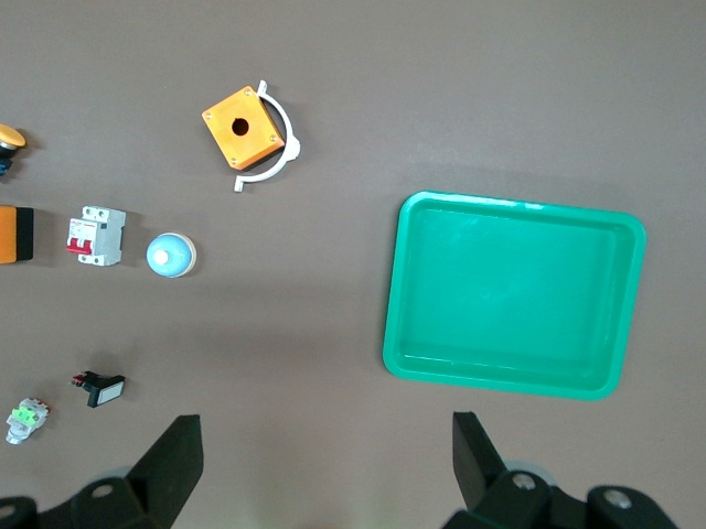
Prompt: Estimate how far from the lens the point at x=334, y=352 is. Report lengths in cm.
Response: 62.6 centimetres.

Prompt: What distance is the point at x=579, y=339 from the camera at? Report lengths in cm.
Response: 60.9 centimetres.

Prompt: What distance is the point at x=311, y=449 from the camera at? Report lengths in cm.
Response: 64.6 centimetres.

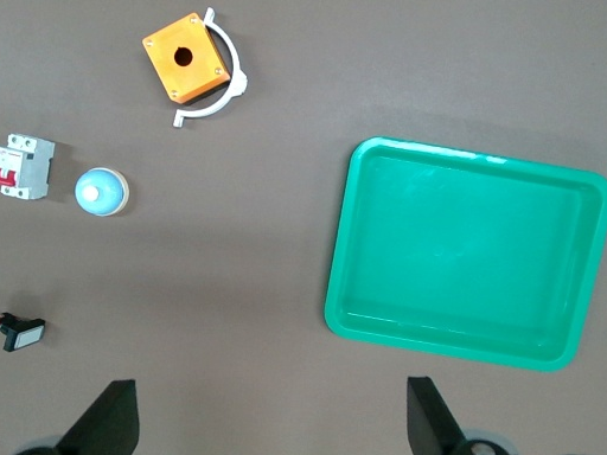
Prompt: Estimate how far from the lens the point at x=94, y=343 is. Report lengths in cm.
Response: 64.3 centimetres.

Prompt: What distance is the point at x=486, y=44 from the camera at? Report lengths in cm.
Response: 56.7 centimetres.

Prompt: What distance is the point at x=372, y=47 from the camera at? Report lengths in cm.
Response: 57.3 centimetres.

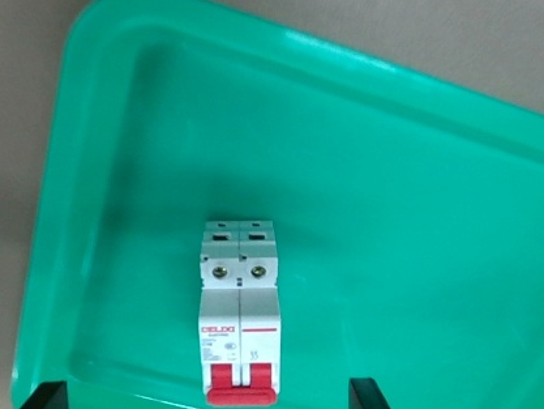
Prompt: Estimate how far from the lens the point at x=223, y=373 is. Report lengths in cm.
Response: 22.6 centimetres.

Prompt: What distance is the point at x=406, y=309 from the camera at? Report lengths in cm.
Response: 29.8 centimetres.

Prompt: What distance is the point at x=197, y=148 from the camera at? Report lengths in cm.
Response: 25.0 centimetres.

